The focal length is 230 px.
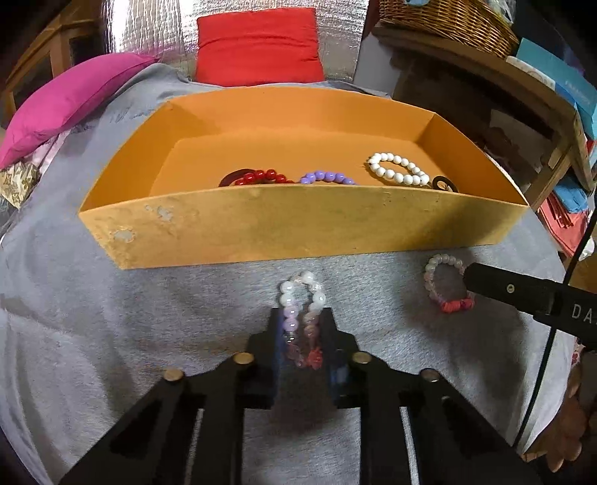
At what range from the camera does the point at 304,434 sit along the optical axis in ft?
0.300

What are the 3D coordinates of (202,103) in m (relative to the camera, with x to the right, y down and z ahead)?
(-0.113, -0.179, 0.209)

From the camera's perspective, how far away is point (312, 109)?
0.238 meters

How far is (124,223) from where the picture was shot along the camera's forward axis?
0.099 m

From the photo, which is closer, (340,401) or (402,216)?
(340,401)

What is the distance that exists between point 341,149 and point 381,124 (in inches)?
3.53

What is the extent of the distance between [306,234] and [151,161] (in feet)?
0.591

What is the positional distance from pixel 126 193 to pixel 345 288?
0.597 feet

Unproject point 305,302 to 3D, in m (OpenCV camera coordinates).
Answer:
(0.004, 0.028, 0.134)

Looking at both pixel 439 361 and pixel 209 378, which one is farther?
pixel 439 361

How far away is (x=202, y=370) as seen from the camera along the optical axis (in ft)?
0.352

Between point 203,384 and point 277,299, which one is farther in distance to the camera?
point 277,299

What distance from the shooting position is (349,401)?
0.068m

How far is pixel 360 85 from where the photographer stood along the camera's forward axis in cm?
76.7

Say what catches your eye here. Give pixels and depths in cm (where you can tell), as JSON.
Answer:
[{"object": "magenta cushion", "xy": [71, 97]}, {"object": "grey cloth", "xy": [111, 316], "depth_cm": 11.7}, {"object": "woven wicker basket", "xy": [447, 22]}, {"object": "red cushion", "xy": [258, 46]}, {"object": "wooden shelf", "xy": [496, 78]}, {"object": "open orange cardboard box", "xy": [299, 224], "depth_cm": 12.2}]

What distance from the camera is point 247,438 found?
0.289ft

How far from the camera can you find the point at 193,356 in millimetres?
111

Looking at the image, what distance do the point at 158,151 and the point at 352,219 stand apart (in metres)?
0.212
